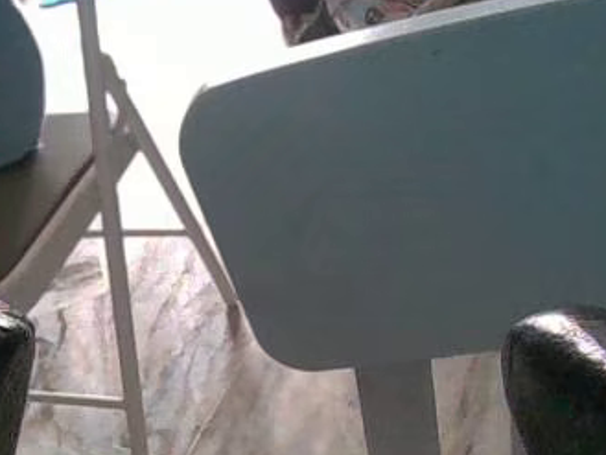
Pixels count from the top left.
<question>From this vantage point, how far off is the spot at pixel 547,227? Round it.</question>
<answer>16 in.</answer>
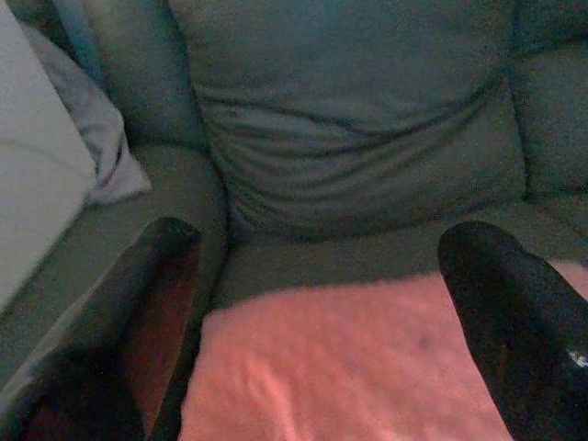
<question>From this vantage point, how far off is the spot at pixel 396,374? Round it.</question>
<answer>11 in.</answer>
